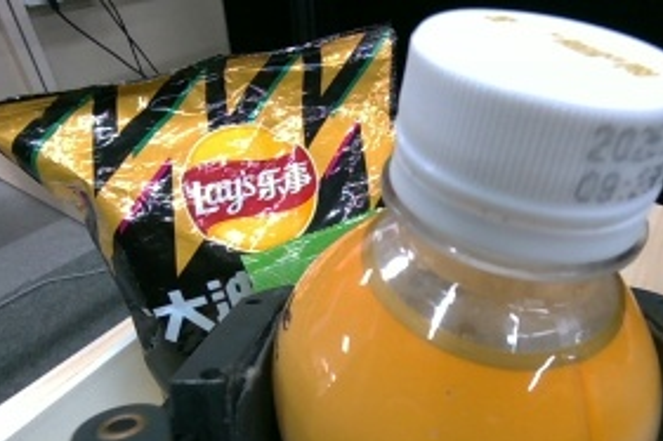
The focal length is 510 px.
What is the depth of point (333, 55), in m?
0.234
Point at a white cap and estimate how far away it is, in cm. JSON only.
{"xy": [548, 102], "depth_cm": 4.9}
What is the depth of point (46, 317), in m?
1.269
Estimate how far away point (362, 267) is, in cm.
7.4
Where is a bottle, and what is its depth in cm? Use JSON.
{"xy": [468, 378], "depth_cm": 6.5}
